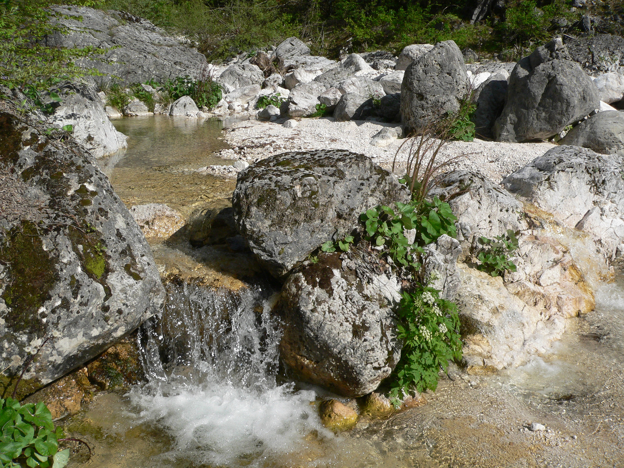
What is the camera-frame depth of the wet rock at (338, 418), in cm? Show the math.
Edge pixels: (319, 415), (358, 415)
Real size across the line of sight ≈ 31.2 cm
Size in pixels = 358 − 319 = 39 px
Focal length ≈ 410 px
Depth = focal length × real size ÷ size in pixels = 410 × 31.2 ÷ 39 = 328.0 cm
